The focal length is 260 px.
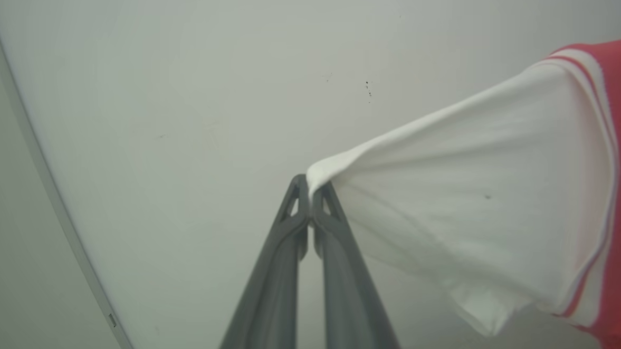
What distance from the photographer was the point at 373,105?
1.554ft

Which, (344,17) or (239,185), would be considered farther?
(239,185)

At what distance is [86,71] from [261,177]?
1.180ft

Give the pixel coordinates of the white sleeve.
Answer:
(485, 192)

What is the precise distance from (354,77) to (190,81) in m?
0.293

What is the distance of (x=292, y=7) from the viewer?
429 mm

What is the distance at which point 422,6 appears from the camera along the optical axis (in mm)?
437

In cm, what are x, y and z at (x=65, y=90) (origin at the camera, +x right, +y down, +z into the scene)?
(-43.9, -15.1, 45.0)

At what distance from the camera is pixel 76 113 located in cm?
45.5

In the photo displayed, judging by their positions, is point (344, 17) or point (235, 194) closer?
point (344, 17)

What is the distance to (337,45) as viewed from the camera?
17.48 inches

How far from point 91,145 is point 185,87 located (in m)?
0.206

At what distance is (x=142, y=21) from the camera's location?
1.413 ft

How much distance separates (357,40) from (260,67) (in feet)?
0.583

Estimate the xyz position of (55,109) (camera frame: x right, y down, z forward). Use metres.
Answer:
(-0.462, -0.117, 0.455)

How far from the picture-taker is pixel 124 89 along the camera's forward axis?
453mm

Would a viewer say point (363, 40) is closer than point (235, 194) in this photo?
Yes

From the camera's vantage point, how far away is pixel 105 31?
43.3 centimetres
